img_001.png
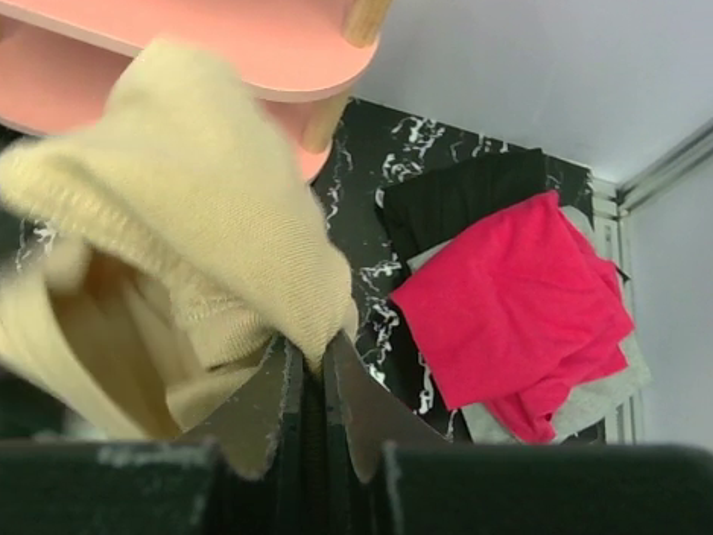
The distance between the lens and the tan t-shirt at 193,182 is thirteen centimetres.
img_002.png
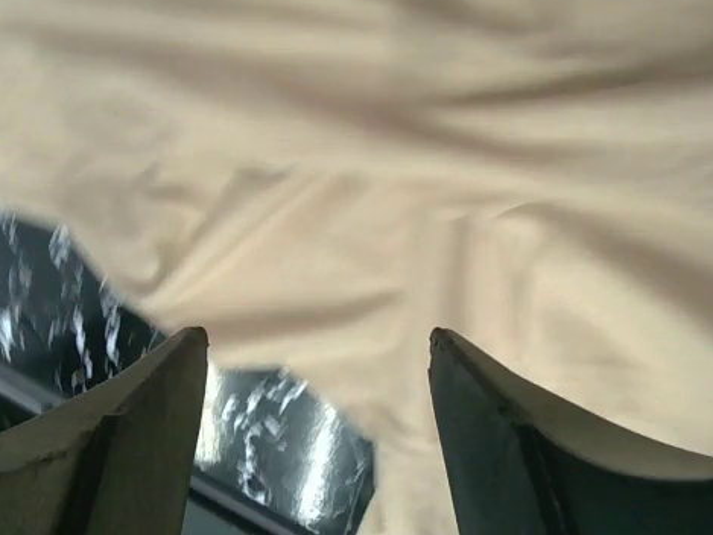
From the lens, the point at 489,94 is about twenty-five centimetres away.
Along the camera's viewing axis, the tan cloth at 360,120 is twenty-eight centimetres out.
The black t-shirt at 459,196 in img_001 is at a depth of sixty-eight centimetres.
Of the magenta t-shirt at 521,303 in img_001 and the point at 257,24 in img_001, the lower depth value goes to the point at 257,24 in img_001.
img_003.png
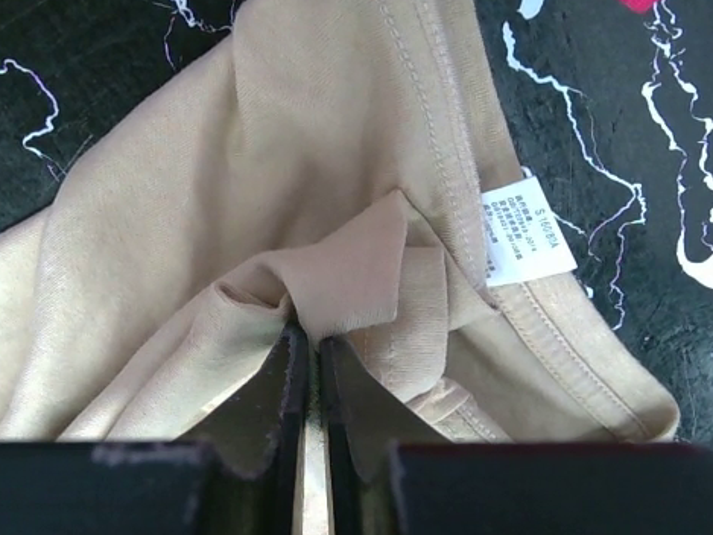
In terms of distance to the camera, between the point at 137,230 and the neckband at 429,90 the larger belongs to the point at 137,230.
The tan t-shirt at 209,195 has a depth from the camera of seventeen centimetres.
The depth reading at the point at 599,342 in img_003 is nineteen centimetres.
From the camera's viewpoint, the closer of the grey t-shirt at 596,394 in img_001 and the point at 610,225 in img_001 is the grey t-shirt at 596,394 in img_001.
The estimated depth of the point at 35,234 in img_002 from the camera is forty-two centimetres.
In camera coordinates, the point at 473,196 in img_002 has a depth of twenty-seven centimetres.
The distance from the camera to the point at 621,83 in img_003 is seventeen centimetres.
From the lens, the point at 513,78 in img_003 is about seventeen centimetres away.
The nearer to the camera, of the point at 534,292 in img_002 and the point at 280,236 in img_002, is the point at 534,292 in img_002.
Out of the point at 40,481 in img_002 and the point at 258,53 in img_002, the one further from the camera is the point at 258,53 in img_002.
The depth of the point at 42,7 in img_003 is sixteen centimetres.
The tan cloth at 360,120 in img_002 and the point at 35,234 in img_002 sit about twenty-eight centimetres from each other.
